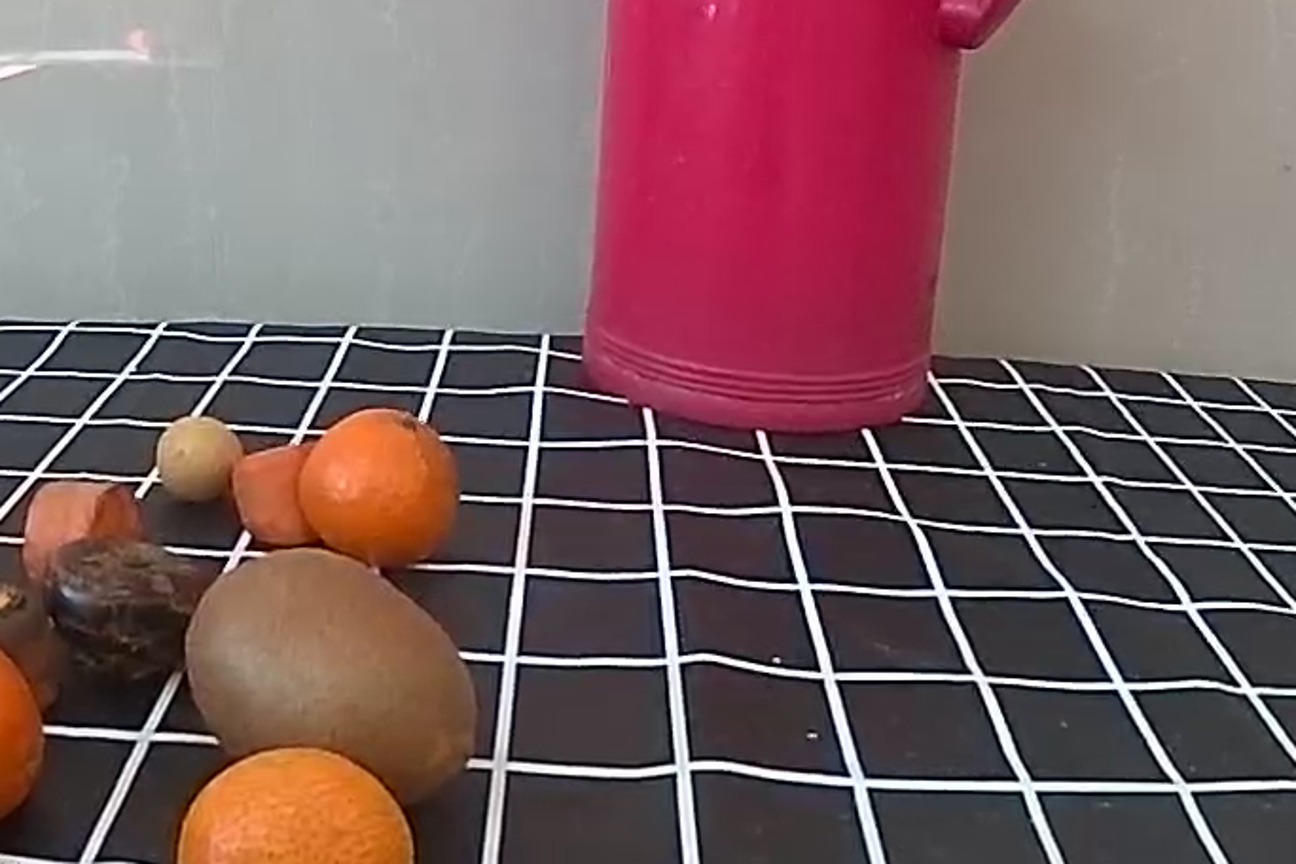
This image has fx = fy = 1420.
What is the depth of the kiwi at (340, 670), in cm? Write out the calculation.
True size ≈ 6.0 cm
Endpoints: (193, 624), (475, 712)
Apparent size = √((475 - 193)² + (712 - 624)²) = 295 px
Distance from the camera = focal length × true size / apparent size = 1420 × 6.0 / 295 = 28.9 cm
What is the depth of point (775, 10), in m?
0.45
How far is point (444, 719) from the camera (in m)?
0.27
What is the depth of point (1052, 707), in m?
0.33
